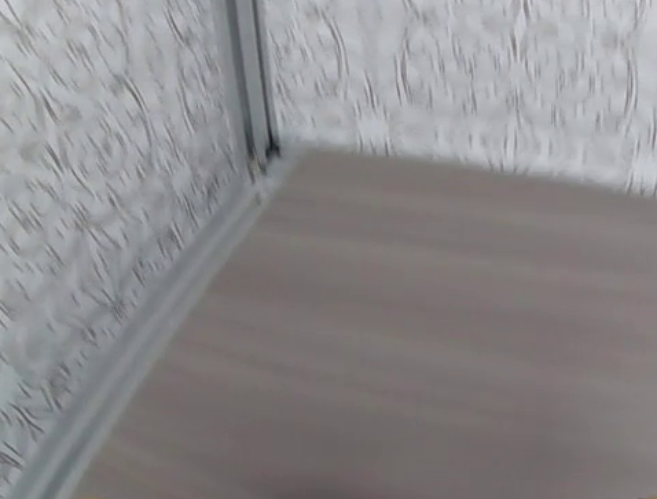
- Is the spot at (0, 351) further away from the camera than the spot at (149, 264)?
Options: Yes | No
- No
- Is the spot at (597, 237) further away from the camera than the spot at (393, 327)?
Options: Yes | No
- Yes
- Is the spot at (235, 116) further away from the camera than the spot at (628, 352)?
Options: Yes | No
- Yes
- How far does the spot at (358, 275) lie from the point of view of this shot?
Options: 66 cm | 36 cm
- 36 cm
